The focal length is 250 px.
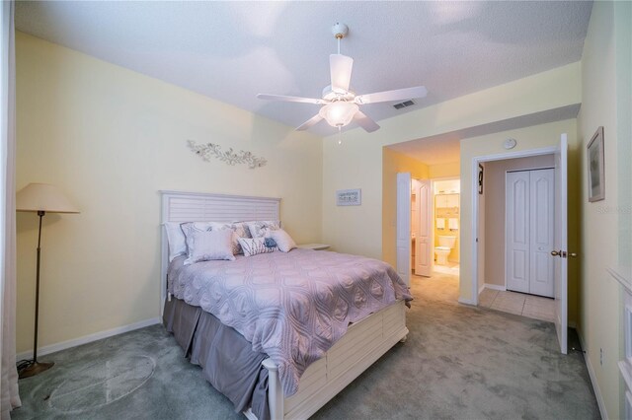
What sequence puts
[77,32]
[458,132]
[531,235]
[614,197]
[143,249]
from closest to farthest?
1. [614,197]
2. [77,32]
3. [143,249]
4. [458,132]
5. [531,235]

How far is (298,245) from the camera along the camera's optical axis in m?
4.40

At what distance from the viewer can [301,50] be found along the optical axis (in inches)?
91.8

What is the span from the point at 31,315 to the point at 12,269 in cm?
89

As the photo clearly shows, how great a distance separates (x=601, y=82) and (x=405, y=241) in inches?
121

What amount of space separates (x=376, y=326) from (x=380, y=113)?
2993 mm

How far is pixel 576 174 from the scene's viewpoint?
2.79 meters

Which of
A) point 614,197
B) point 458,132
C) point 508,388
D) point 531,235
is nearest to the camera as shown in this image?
point 614,197

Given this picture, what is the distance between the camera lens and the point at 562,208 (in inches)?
91.1

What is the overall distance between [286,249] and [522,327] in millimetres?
2808

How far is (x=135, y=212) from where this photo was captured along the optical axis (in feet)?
9.00

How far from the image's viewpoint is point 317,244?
15.3ft

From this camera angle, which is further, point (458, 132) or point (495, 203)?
point (495, 203)

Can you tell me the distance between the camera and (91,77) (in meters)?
2.50

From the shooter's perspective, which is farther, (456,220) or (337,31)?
(456,220)

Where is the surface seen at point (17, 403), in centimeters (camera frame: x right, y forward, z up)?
(-192, 162, -125)

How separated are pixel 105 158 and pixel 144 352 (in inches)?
76.4

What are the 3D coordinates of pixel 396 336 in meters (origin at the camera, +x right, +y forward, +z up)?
(0.75, 2.33, -1.18)

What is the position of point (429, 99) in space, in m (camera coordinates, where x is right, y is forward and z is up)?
(1.49, 3.30, 1.46)

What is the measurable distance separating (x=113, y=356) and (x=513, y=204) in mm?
5603

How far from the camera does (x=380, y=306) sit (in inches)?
83.4

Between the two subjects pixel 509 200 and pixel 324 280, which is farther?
pixel 509 200

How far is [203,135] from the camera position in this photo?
128 inches
